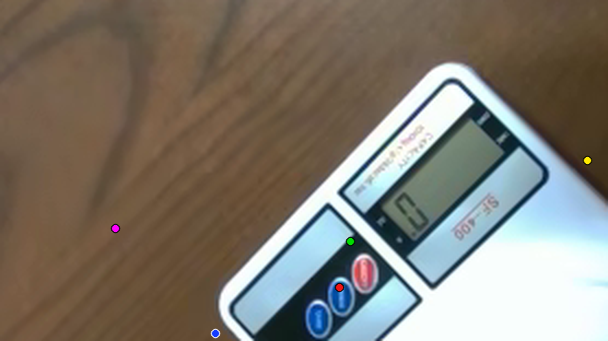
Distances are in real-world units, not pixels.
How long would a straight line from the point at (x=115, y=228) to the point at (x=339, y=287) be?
0.110m

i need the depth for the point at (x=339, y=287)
0.299m

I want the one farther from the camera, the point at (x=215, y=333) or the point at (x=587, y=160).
the point at (x=215, y=333)

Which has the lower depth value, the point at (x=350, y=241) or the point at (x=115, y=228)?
the point at (x=350, y=241)

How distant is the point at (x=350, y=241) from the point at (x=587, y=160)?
0.102m

